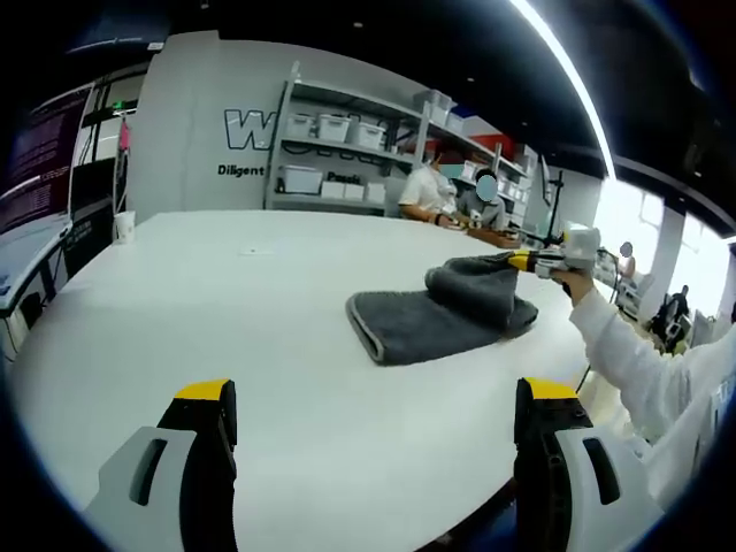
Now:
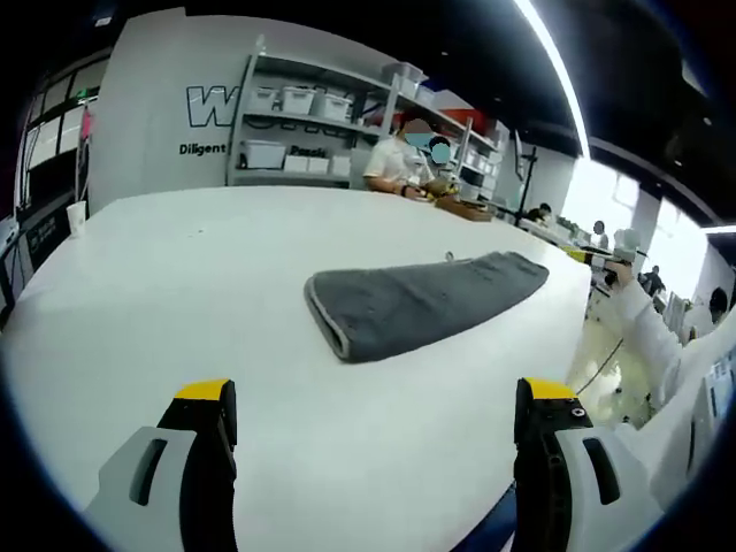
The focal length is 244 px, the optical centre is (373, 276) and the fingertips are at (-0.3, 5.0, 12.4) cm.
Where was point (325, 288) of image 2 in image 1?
[364, 305]
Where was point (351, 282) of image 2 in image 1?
[386, 301]
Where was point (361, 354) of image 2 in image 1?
[394, 359]
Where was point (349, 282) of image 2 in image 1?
[384, 301]
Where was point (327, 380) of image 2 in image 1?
[360, 381]
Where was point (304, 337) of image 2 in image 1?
[342, 345]
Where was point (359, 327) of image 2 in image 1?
[392, 337]
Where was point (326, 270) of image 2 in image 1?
[365, 291]
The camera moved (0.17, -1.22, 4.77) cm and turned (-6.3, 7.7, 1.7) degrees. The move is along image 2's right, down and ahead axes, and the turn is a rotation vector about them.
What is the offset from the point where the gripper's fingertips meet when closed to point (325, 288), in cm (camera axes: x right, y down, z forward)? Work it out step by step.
Same point in image 1: (364, 305)
Lens distortion: small
Corrected for the turn = (364, 305) rotated by (6.3, -7.7, -1.7) degrees = (331, 279)
Parallax in y = 279 - 288 = -9 px, too small to triangulate
Depth ≈ 31.8 cm
Right of the camera = (x - centre x) × depth / focal length = (325 - 373) × 31.8 / 244 = -6.3 cm
Down from the camera = (y - centre y) × depth / focal length = (288 - 276) × 31.8 / 244 = 1.6 cm
From the fingertips = (right, down, depth) - fingertips = (-6.3, 1.6, 31.8) - (-0.3, 5.0, 12.4) = (-6.0, -3.4, 19.4) cm
Would closing now pinch that exact spot? no
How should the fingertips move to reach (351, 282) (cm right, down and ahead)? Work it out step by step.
Same point in image 1: (386, 301)
Lens distortion: small
Corrected for the turn = (386, 301) rotated by (6.3, -7.7, -1.7) degrees = (353, 274)
Parallax in y = 274 - 282 = -8 px, too small to triangulate
Depth ≈ 34.6 cm
Right of the camera = (x - centre x) × depth / focal length = (351 - 373) × 34.6 / 244 = -3.1 cm
Down from the camera = (y - centre y) × depth / focal length = (282 - 276) × 34.6 / 244 = 0.9 cm
From the fingertips = (right, down, depth) - fingertips = (-3.1, 0.9, 34.6) - (-0.3, 5.0, 12.4) = (-2.8, -4.1, 22.2) cm
Would closing now pinch that exact spot? no
